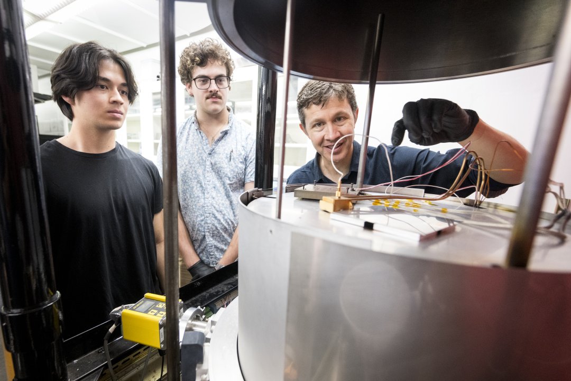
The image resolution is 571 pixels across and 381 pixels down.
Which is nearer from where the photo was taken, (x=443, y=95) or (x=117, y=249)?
(x=117, y=249)

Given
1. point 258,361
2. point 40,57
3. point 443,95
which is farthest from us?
point 40,57

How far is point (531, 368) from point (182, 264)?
1468 millimetres

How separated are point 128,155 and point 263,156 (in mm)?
733

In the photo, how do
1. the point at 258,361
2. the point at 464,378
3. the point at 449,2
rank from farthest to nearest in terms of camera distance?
1. the point at 449,2
2. the point at 258,361
3. the point at 464,378

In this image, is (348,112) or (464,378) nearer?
(464,378)

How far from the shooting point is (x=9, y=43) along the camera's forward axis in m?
0.29

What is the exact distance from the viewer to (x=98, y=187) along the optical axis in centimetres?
97

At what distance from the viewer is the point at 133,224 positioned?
1026 mm

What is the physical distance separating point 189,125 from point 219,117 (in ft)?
0.59

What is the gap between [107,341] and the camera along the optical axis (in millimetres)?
486

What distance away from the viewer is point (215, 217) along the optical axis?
1334 millimetres

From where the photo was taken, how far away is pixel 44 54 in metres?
3.60

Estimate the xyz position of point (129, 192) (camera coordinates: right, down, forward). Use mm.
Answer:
(-623, 9, 1042)

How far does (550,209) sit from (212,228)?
1.51 m

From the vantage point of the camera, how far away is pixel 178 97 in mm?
2605

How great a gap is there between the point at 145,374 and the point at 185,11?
2.41 m

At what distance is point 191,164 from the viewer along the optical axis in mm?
1392

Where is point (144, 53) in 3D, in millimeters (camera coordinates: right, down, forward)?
(-1683, -1639, 3119)

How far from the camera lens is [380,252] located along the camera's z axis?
203 millimetres

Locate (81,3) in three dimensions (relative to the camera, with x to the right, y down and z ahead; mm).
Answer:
(-1665, -1522, 2127)

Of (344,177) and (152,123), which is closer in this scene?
(344,177)

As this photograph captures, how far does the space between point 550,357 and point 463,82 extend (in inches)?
60.5
